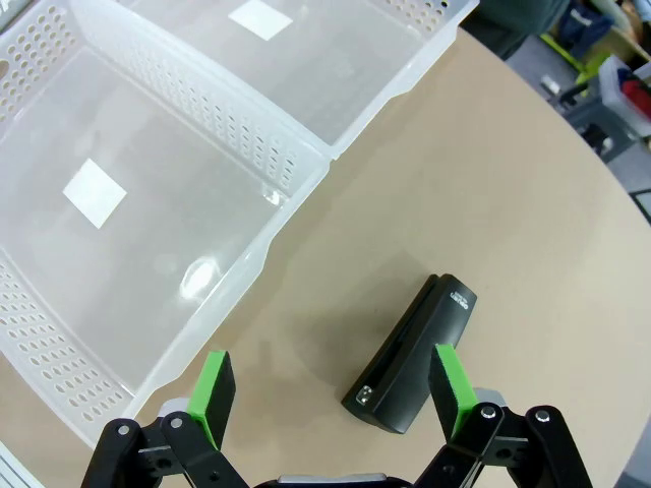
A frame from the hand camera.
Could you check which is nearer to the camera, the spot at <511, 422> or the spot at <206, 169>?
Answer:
the spot at <511, 422>
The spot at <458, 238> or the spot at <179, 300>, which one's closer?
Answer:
the spot at <179, 300>
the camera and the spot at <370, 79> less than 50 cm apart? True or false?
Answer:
true
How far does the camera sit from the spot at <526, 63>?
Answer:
approx. 136.4 cm
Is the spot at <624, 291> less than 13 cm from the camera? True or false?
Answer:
false
